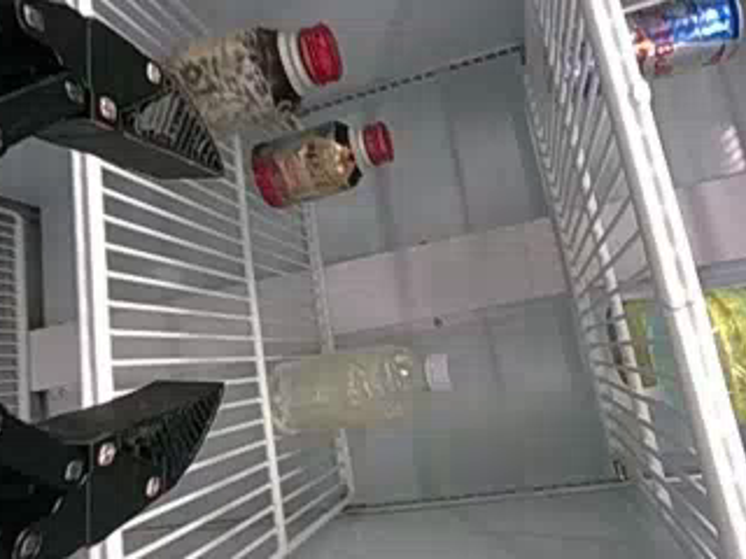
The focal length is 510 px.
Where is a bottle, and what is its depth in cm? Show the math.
Position in the image: (311, 166)
Endpoints: (258, 181), (391, 140)
Size in the image = √((391 - 258)² + (181 - 140)²) = 139 px
Actual size ≈ 12.7 cm
Distance from the camera = focal length × actual size / size in the image = 510 × 12.7 / 139 = 46.6 cm
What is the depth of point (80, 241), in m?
0.28
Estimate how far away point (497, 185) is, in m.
0.58
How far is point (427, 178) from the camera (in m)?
0.61
